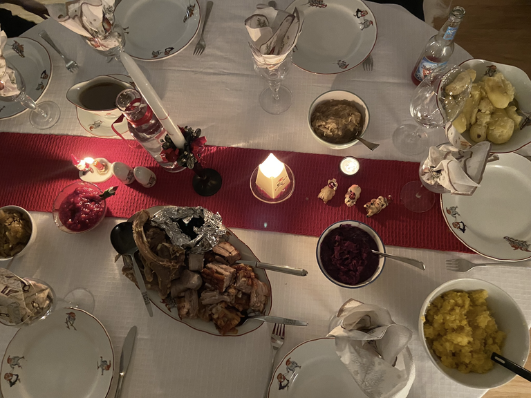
- What does the white plate with red rim at pixel [210, 325] measure across?
A: 11.0cm
B: 45.5cm
C: 92.6cm
D: 22.4cm
- D
- How much distance separates the camera from the wine glass at pixel [433, 107]?
A: 172.5cm
B: 594.9cm
C: 92.9cm
D: 320.3cm
- C
- Say the depth of the serving spoon at pixel [130, 250].
A: 54.4cm
B: 140.7cm
C: 87.5cm
- C
